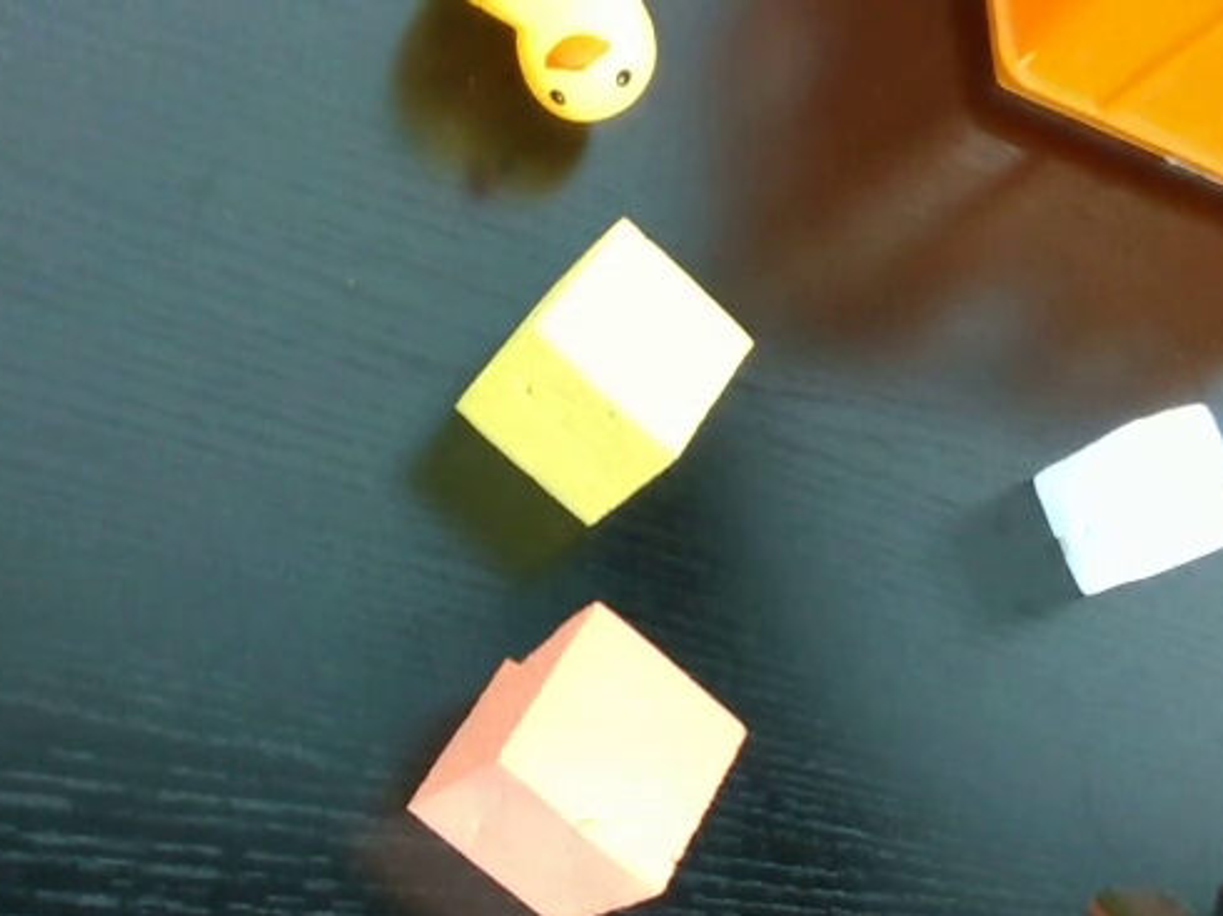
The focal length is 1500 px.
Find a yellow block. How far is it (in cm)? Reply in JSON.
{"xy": [607, 380], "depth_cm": 28.2}
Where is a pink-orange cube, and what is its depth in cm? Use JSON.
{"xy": [580, 774], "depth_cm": 25.2}
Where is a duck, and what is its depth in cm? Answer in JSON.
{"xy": [585, 51], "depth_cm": 32.8}
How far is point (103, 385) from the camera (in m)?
0.271
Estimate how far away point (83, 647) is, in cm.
25.4
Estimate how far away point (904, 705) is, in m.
0.346
